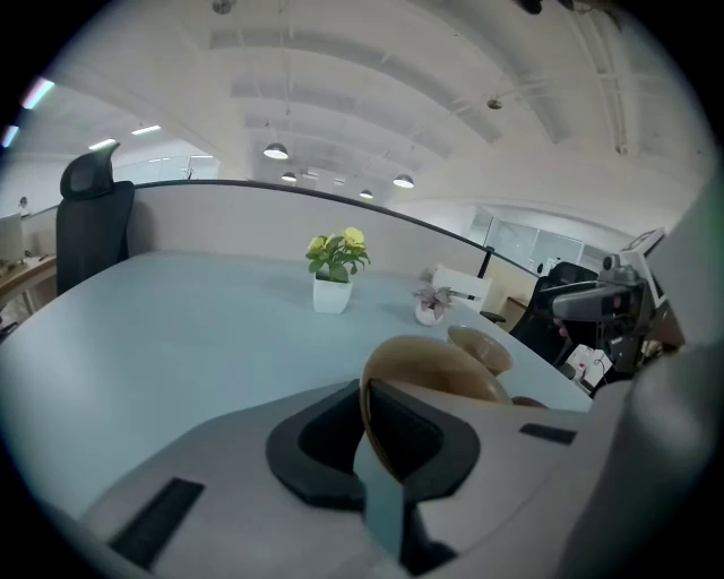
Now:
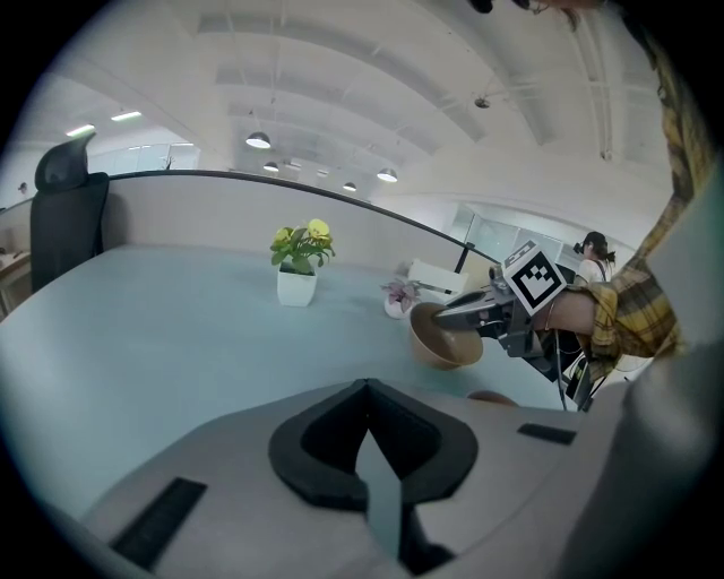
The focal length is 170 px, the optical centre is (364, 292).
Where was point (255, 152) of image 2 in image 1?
[272, 162]
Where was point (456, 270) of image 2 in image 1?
[479, 275]
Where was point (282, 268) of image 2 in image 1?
[317, 276]
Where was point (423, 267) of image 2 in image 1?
[447, 273]
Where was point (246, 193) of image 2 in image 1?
[272, 202]
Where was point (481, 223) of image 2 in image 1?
[500, 226]
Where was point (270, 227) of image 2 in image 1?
[297, 236]
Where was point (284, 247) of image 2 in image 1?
[321, 255]
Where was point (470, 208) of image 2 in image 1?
[488, 211]
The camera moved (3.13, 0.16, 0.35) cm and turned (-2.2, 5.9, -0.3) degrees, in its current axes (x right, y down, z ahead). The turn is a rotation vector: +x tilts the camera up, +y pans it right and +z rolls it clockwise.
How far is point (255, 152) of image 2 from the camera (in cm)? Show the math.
Same point in image 1: (272, 162)
Lens distortion: too large to triangulate
Estimated depth ~ 375.8 cm
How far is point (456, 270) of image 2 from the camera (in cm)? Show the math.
Same point in image 1: (479, 275)
Lens distortion: too large to triangulate
Estimated depth ~ 101.5 cm
